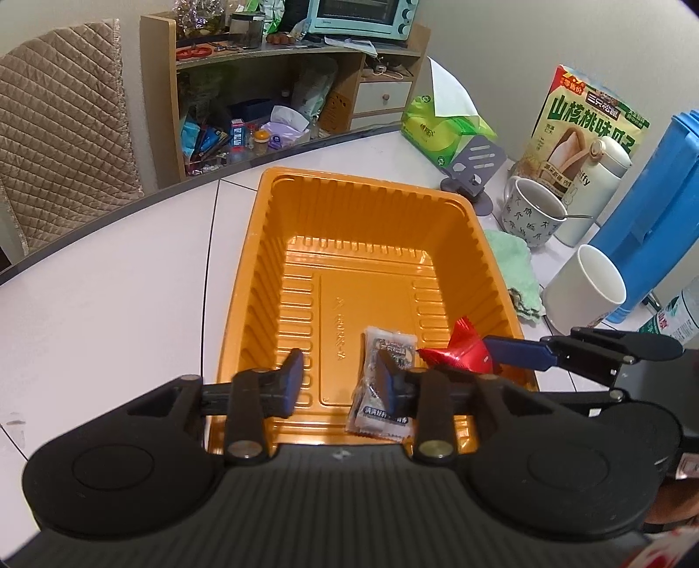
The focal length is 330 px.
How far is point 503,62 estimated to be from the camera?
0.779m

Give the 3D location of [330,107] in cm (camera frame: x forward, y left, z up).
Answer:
(103.4, 3.7, 58.8)

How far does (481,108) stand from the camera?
0.936 metres

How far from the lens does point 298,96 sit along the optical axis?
1040mm

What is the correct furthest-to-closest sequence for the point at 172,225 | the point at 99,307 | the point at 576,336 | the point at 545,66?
the point at 545,66 → the point at 172,225 → the point at 99,307 → the point at 576,336

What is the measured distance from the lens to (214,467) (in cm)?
5.3

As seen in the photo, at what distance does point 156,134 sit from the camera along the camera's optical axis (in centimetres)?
83.1

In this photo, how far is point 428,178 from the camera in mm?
465

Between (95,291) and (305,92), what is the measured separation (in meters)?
1.020

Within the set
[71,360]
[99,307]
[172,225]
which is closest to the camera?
[71,360]

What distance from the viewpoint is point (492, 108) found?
0.905 metres

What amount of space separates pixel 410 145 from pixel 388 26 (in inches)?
28.99

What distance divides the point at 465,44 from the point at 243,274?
1116 mm

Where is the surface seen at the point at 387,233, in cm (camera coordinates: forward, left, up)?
(33.8, -4.9, 4.5)

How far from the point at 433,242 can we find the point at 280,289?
171 millimetres

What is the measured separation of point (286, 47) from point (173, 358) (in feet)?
2.675

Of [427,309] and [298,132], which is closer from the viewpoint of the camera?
[427,309]

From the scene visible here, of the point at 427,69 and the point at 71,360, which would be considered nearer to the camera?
the point at 71,360

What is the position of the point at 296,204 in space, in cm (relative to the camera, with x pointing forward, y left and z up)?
(31.0, 4.3, 6.9)

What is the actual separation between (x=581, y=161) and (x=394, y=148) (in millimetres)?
324

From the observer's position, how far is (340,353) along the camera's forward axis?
0.861ft

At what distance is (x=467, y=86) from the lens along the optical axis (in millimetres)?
930

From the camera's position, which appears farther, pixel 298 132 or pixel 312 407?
pixel 298 132
